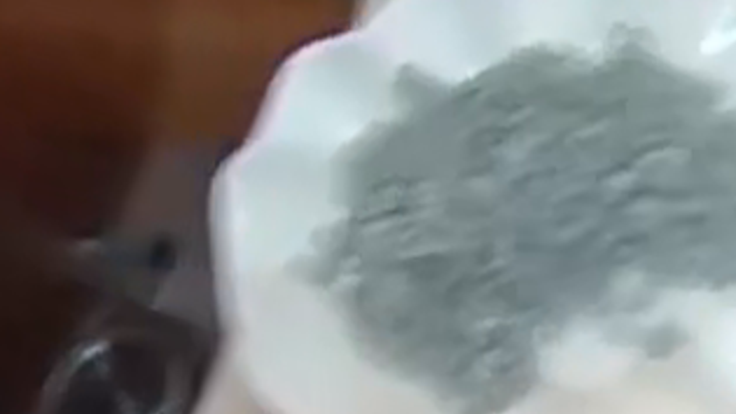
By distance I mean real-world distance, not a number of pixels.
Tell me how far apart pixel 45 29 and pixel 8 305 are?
171 mm

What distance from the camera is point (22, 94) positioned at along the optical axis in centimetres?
102.5

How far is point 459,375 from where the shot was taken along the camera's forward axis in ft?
1.440

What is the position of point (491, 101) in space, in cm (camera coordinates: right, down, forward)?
(3.6, -3.1, 47.9)

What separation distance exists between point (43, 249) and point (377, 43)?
0.586 m

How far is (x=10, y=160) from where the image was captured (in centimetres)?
102.6

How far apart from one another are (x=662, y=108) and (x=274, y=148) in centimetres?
11.4

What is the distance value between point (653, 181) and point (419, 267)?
0.071 metres

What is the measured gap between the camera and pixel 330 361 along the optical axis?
440 mm

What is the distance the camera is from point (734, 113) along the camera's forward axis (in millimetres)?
470

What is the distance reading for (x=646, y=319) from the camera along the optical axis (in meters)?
0.446

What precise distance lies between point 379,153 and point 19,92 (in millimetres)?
585

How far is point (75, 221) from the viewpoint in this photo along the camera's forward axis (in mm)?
1069

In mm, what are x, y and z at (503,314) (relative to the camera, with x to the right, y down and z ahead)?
(37, 30, 449)

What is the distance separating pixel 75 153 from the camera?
3.477ft

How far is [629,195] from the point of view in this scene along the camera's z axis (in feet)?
1.498

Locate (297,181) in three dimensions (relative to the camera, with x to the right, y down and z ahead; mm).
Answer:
(-20, -8, 486)

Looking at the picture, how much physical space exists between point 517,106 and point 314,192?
0.065m
